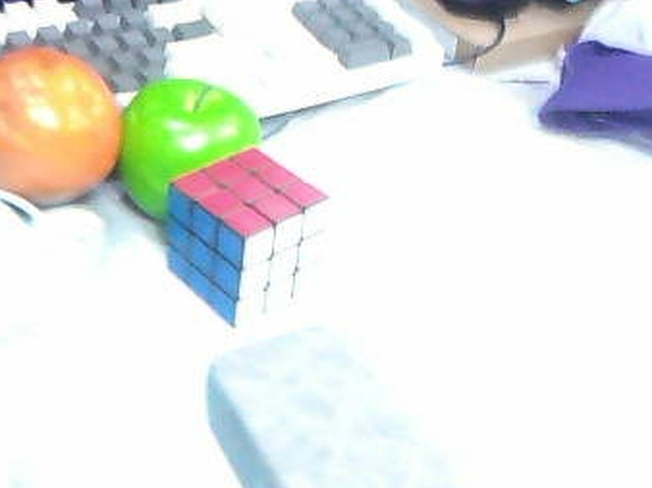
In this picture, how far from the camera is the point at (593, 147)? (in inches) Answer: About 23.2 in
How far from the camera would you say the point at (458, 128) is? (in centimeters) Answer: About 59.0 cm
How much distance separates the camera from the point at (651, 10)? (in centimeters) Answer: About 61.2 cm
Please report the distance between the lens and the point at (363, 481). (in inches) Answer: About 12.6 in
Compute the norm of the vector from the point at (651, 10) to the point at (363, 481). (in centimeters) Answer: About 43.3 cm
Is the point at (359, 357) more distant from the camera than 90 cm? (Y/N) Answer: N
